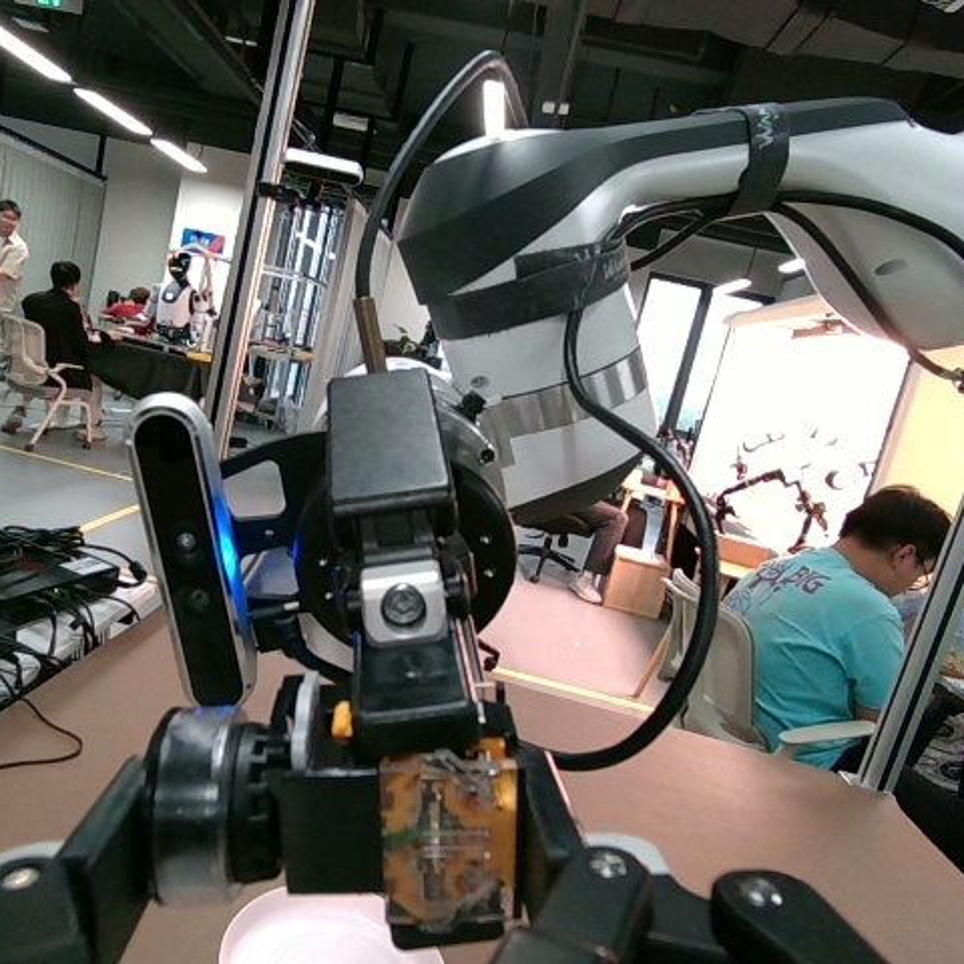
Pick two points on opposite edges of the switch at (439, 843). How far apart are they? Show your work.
Actual size ≈ 2.2 cm
Opposite edges: (384, 843), (515, 843)
Size in pixels = 515 − 384 = 131 px
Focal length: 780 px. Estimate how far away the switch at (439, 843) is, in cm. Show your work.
Distance from the camera = focal length × actual size ÷ size in pixels = 780 × 2.2 ÷ 131 = 13.1 cm
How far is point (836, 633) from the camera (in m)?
1.63
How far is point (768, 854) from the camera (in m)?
0.97
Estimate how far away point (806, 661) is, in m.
1.65
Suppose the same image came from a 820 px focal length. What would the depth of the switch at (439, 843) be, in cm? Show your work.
Distance from the camera = focal length × actual size ÷ size in pixels = 820 × 2.2 ÷ 131 = 13.8 cm
